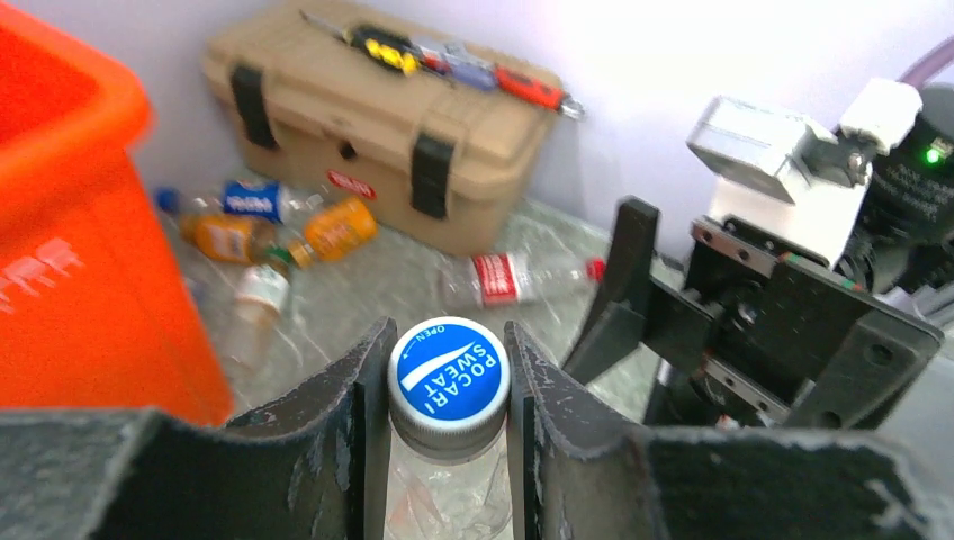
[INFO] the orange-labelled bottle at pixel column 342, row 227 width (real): 2.4 inches.
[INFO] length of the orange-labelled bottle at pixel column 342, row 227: 4.5 inches.
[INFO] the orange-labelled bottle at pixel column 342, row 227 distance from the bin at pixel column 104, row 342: 13.7 inches.
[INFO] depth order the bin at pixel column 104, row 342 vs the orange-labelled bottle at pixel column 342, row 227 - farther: The orange-labelled bottle.
